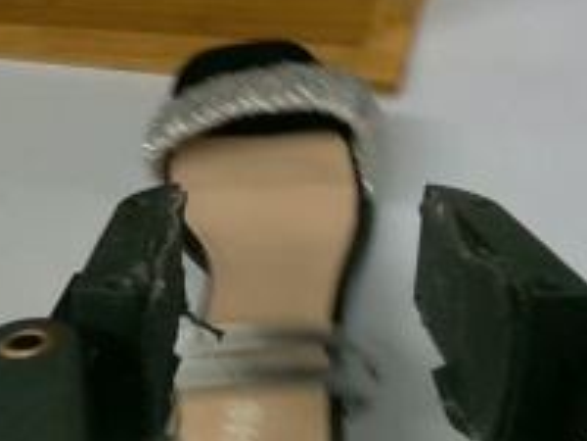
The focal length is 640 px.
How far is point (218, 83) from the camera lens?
10.12 inches

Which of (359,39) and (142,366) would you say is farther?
(359,39)

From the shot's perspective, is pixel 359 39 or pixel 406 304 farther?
pixel 359 39

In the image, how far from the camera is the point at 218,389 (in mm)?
197

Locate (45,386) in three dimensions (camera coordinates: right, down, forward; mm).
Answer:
(-24, 16, 61)

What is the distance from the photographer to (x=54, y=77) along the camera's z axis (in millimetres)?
342

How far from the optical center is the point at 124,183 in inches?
11.57

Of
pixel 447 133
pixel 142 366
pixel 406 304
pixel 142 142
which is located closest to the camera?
pixel 142 366

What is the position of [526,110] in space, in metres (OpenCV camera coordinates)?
(0.098, -0.047, 0.275)

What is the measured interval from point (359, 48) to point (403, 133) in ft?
0.159

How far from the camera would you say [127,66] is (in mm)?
329

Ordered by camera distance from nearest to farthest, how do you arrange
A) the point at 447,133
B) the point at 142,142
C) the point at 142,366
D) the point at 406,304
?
the point at 142,366 → the point at 406,304 → the point at 447,133 → the point at 142,142

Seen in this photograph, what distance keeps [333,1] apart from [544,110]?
0.119m

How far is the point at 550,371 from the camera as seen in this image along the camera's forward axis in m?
0.075

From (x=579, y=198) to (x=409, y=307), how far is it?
7.8 cm

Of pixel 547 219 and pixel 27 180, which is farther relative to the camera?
pixel 27 180

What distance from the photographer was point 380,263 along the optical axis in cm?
25.0

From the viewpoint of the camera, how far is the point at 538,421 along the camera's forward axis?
0.254 ft

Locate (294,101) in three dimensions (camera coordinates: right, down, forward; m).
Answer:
(0.000, -0.046, 0.246)

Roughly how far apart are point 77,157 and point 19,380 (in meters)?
0.264

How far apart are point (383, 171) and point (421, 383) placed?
89 mm

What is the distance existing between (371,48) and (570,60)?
0.086 m

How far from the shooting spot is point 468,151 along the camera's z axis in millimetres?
269
